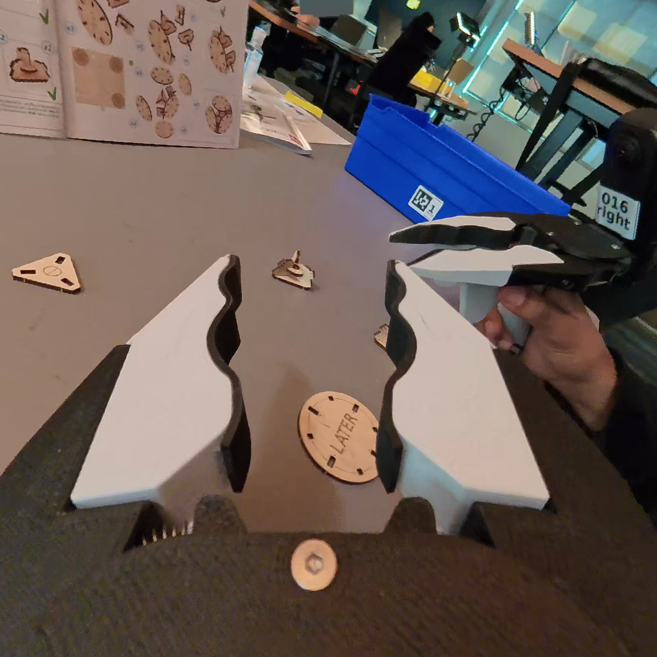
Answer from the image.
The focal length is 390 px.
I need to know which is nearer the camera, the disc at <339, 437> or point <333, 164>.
The disc at <339, 437>
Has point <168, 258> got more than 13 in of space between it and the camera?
No
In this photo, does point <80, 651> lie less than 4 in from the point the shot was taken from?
Yes
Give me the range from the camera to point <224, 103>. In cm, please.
38.6 cm
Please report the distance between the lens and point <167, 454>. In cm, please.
6.9 cm
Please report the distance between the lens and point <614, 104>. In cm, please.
129.5 cm
